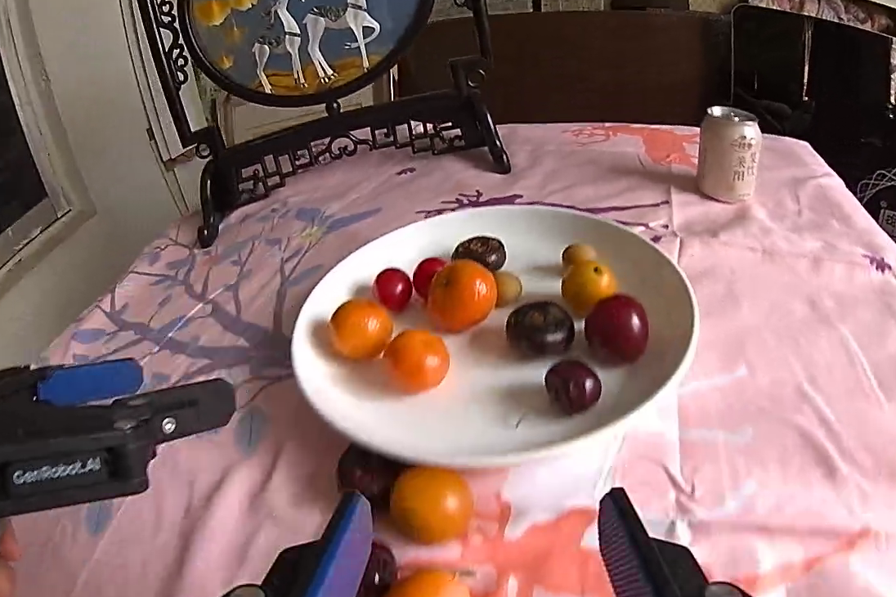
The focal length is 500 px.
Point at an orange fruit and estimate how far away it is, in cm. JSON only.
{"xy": [464, 290], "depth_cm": 31.0}
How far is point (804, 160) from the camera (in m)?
0.511
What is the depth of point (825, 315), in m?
0.305
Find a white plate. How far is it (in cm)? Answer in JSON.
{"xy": [492, 412], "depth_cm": 27.9}
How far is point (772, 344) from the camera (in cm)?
29.3
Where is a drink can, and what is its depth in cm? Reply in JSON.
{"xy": [728, 132], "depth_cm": 40.2}
